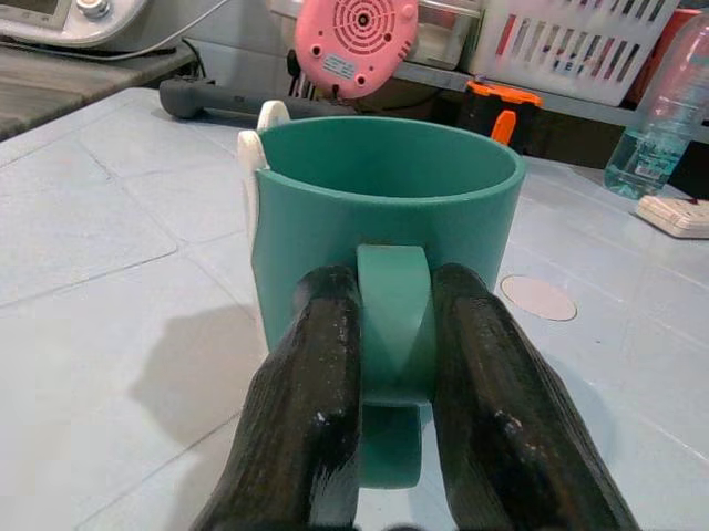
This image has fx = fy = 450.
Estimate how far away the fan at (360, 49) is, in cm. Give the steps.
Physical size ≈ 13.1 cm
Opposite edges: (296, 49), (409, 49)
Size in pixels = 409 - 296 = 113 px
Distance = focal length * physical size / size in pixels = 450 * 13.1 / 113 = 52.2 cm
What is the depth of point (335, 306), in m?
0.074
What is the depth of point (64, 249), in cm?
22.8
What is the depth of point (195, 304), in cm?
21.0
